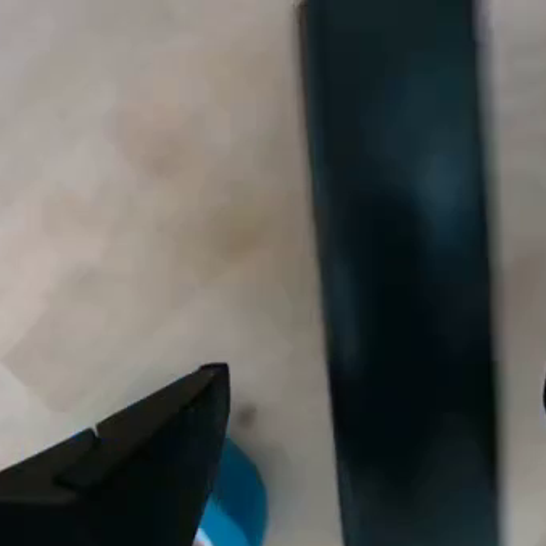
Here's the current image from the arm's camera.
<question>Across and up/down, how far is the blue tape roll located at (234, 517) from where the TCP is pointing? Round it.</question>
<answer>left by 4 cm, then down by 5 cm</answer>
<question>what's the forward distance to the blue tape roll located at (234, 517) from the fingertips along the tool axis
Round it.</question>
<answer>around 1 cm</answer>
